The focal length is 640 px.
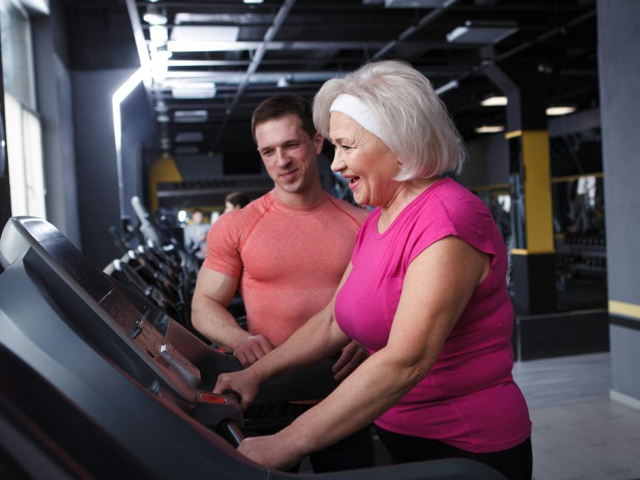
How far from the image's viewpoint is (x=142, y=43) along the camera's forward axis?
7.07 metres

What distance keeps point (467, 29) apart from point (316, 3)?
1821 millimetres

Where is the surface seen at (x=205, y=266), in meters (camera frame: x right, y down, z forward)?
(-0.37, 0.09, 2.06)

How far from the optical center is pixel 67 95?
6.67 m

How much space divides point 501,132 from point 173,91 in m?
9.89

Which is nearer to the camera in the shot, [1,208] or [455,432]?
[455,432]

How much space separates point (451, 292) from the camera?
40.9 inches

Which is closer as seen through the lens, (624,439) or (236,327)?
(236,327)

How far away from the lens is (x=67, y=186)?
21.2 feet

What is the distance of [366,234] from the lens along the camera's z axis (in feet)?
4.67

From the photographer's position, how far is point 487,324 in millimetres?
1179

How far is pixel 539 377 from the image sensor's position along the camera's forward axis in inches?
221

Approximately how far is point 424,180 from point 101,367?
747 mm

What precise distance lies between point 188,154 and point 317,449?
73.8 ft

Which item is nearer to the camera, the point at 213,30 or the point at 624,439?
the point at 624,439

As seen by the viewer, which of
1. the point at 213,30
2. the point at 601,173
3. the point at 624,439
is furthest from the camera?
the point at 601,173

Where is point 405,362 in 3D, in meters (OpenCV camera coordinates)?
(0.13, 0.19, 1.01)

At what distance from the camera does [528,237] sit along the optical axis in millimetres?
8287

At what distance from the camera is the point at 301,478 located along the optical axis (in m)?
0.82

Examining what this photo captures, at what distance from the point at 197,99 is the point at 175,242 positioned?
676 centimetres

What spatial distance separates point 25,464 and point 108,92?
707cm

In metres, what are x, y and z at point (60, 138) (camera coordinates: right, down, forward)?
(-2.49, -0.98, 6.21)

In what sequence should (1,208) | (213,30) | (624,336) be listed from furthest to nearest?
(213,30), (624,336), (1,208)
